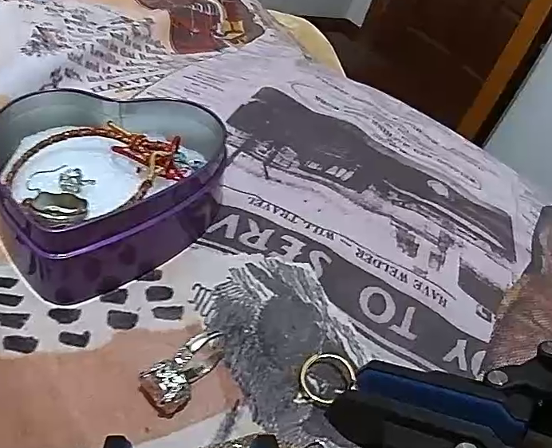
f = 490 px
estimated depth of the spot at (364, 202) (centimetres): 24
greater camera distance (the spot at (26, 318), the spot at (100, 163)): spot at (100, 163)
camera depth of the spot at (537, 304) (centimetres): 22
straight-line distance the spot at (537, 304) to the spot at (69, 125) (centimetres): 24
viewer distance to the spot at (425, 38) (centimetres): 191
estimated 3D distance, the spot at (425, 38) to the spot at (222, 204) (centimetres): 198
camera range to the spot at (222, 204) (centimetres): 22
